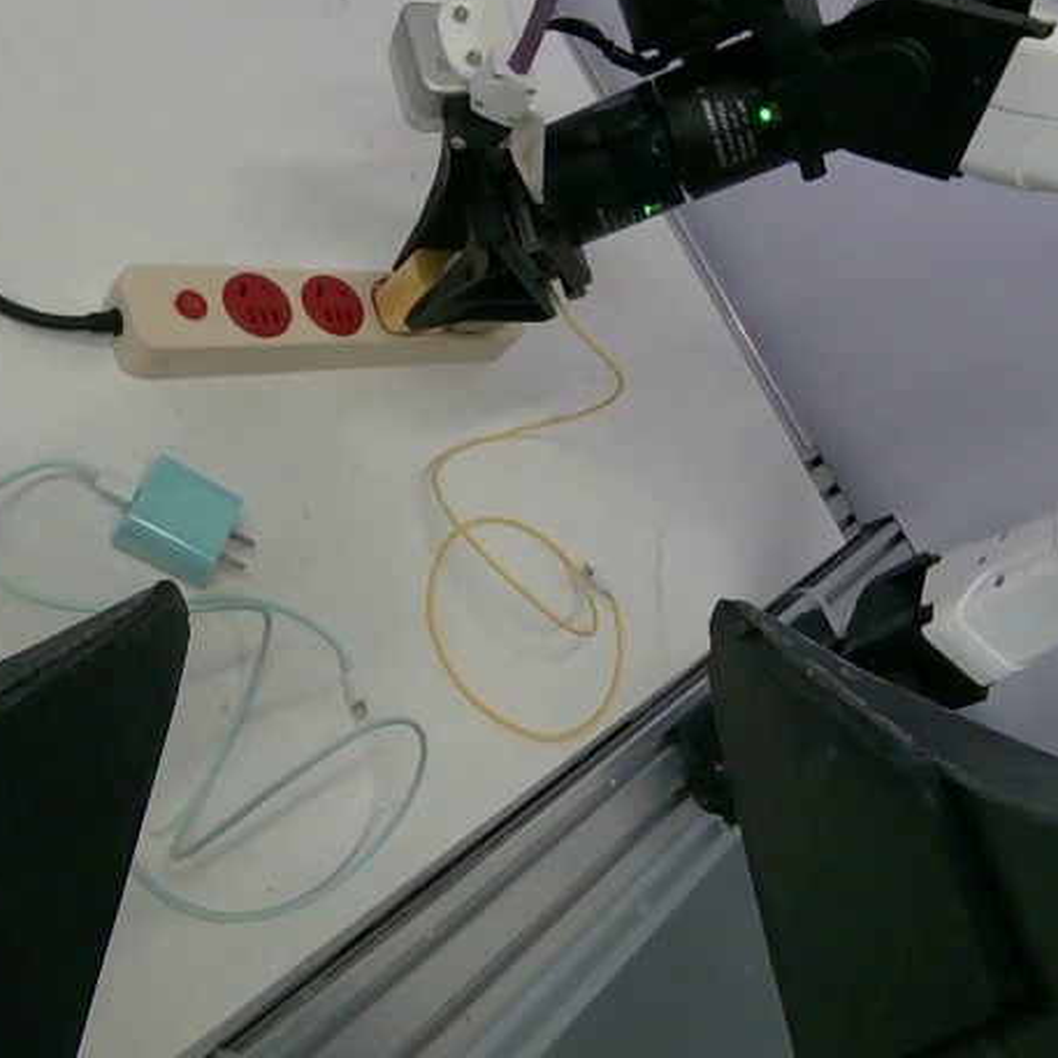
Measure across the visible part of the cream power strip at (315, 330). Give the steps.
Physical size ~ 5.1 cm
Edge pixels: (315, 272), (315, 370)
Size in pixels = 370 - 272 = 98 px
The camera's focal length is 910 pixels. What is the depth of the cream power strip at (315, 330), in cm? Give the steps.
Distance from the camera = focal length * physical size / size in pixels = 910 * 5.1 / 98 = 47.4 cm
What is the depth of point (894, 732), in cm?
8.9
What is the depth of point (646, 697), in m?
0.56
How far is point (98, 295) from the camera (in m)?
0.44
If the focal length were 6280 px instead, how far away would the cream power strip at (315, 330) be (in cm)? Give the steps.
Distance from the camera = focal length * physical size / size in pixels = 6280 * 5.1 / 98 = 326.8 cm
